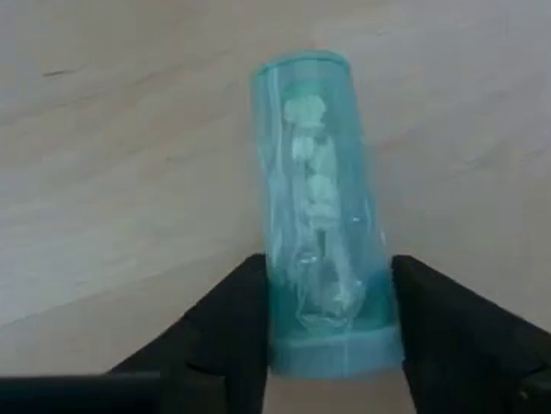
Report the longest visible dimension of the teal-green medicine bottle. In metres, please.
0.06 m
